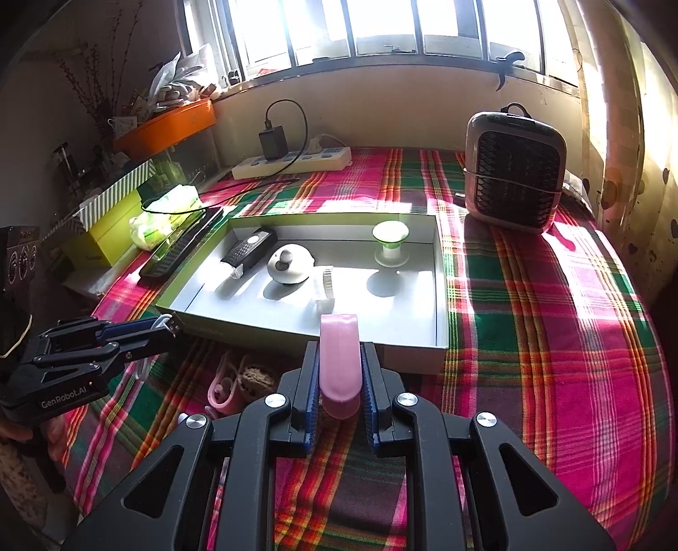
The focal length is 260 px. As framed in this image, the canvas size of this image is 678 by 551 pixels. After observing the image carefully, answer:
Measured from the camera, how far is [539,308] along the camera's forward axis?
7.02 inches

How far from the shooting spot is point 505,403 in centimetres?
13.4

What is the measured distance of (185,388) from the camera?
0.586 ft

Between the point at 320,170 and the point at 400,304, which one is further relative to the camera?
the point at 320,170

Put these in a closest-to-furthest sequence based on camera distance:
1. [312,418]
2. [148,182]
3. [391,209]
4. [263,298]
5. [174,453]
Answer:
[174,453] → [312,418] → [263,298] → [391,209] → [148,182]

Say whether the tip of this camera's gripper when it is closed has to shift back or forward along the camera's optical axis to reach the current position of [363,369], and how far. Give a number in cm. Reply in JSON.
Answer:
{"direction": "back", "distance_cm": 2.9}

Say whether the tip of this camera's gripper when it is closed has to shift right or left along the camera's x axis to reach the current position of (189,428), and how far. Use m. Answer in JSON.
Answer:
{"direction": "left", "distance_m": 0.046}

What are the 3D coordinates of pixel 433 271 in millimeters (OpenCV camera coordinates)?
(88, -12, 227)

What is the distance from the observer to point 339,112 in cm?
48.4

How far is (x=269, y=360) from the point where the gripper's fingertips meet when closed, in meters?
0.08

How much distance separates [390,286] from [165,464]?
20.5 cm

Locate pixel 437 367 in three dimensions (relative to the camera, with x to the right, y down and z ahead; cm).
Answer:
(6.4, 5.3, 15.2)

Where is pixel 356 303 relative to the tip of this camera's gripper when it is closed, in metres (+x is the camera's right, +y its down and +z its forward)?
(0.015, -0.021, 0.086)

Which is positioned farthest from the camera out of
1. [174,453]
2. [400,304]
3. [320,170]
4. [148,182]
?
[148,182]

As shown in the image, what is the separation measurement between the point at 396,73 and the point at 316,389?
1.868 feet

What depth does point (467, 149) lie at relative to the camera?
23.5cm

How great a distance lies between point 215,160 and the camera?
1.928 feet

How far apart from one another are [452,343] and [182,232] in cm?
39.5

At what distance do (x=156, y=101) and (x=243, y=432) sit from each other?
0.63 m

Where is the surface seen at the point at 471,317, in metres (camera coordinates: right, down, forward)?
(0.108, 0.027, 0.188)

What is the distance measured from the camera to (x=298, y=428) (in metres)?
0.07

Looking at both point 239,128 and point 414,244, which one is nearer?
point 414,244

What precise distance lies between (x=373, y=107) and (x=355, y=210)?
31.3cm

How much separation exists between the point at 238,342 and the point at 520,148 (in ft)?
1.04

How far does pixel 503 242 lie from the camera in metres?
0.24

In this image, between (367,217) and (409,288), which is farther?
(367,217)

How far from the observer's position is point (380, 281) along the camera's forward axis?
229 millimetres
